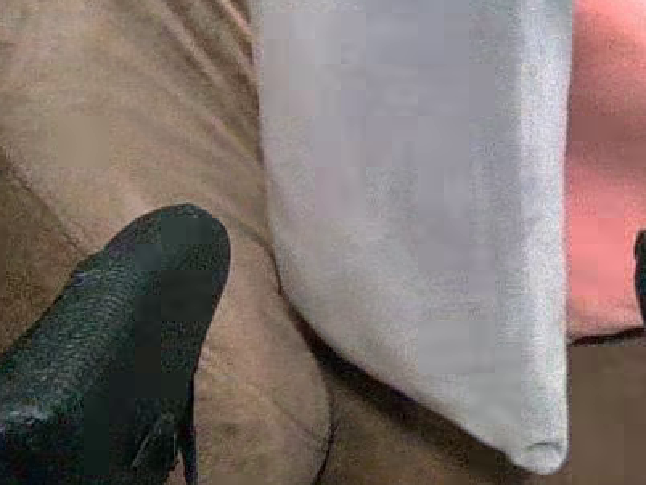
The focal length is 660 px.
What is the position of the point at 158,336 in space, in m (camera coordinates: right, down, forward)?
(-0.019, 0.011, 0.078)

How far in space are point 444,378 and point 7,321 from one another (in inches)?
8.67

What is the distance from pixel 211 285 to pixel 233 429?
27.0cm

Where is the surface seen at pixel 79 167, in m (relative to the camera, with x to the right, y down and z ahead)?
(-0.124, -0.039, 0.346)

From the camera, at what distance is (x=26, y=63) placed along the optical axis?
379 mm

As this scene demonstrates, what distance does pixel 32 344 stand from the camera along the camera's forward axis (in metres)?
0.067

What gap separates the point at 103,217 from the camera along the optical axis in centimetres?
33.6

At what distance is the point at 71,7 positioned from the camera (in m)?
0.433

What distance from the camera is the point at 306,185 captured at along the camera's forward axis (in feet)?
1.209

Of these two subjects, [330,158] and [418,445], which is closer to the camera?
[330,158]

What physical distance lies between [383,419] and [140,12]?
0.343 m

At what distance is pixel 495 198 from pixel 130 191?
0.190 m

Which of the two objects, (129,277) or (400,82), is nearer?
(129,277)

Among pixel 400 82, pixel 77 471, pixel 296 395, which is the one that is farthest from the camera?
pixel 296 395

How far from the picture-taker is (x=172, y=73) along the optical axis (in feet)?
1.585

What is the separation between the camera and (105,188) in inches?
13.63

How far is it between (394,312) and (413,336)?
17mm

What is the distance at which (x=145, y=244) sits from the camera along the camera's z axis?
8.0 cm

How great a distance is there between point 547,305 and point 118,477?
0.291m

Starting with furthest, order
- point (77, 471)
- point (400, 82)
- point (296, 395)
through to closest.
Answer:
1. point (296, 395)
2. point (400, 82)
3. point (77, 471)

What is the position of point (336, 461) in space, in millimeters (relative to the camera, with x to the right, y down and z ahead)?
(11, 151, 470)

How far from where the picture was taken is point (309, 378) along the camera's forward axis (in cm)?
40.3

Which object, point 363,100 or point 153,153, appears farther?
point 153,153
